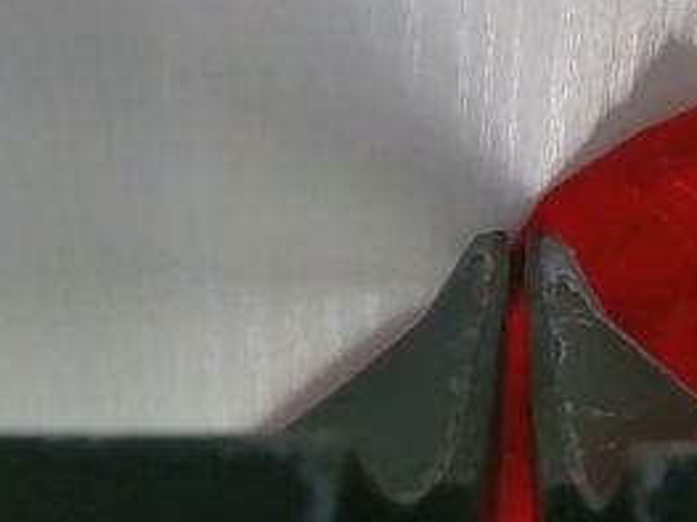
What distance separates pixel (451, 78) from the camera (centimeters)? 13.5 centimeters
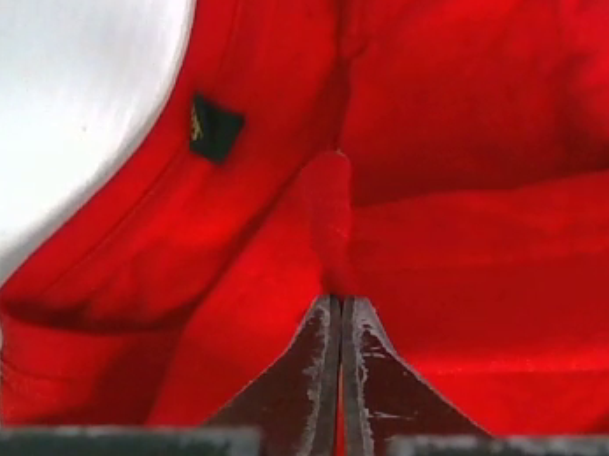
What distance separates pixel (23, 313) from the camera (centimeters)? 20.9 centimeters
